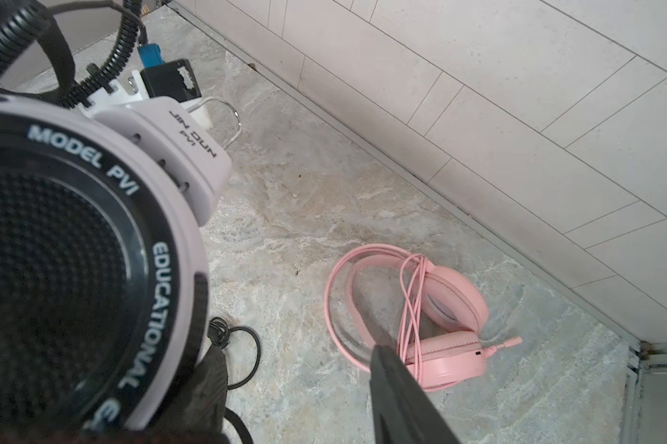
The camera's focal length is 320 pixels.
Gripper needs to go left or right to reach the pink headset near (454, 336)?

right

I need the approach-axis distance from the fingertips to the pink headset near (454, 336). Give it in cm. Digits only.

22.3

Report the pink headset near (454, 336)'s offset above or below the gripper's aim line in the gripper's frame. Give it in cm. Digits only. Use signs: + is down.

26.4

